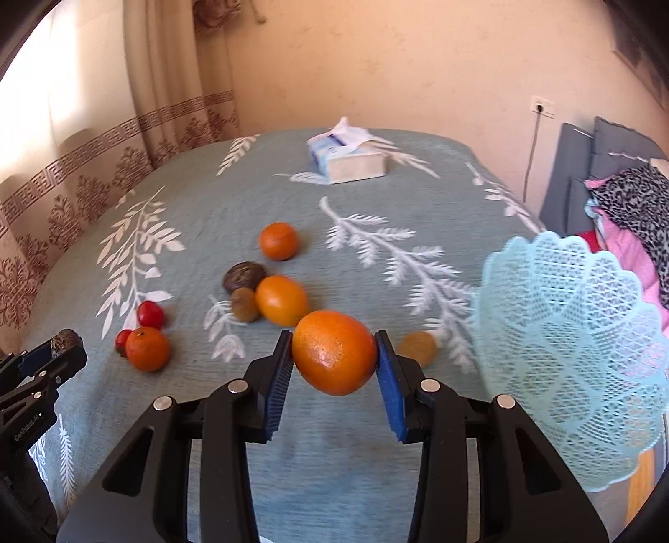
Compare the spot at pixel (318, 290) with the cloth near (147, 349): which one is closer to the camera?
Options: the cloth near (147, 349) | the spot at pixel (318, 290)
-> the cloth near (147, 349)
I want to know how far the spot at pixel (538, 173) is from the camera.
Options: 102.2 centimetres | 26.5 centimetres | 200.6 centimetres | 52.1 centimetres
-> 102.2 centimetres
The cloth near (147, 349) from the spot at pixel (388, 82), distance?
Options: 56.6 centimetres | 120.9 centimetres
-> 120.9 centimetres
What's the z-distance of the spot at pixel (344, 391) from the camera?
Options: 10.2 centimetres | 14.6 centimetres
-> 10.2 centimetres
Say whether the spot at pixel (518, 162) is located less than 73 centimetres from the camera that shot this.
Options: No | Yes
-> No
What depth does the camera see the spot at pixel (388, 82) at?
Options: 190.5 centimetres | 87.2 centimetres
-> 87.2 centimetres
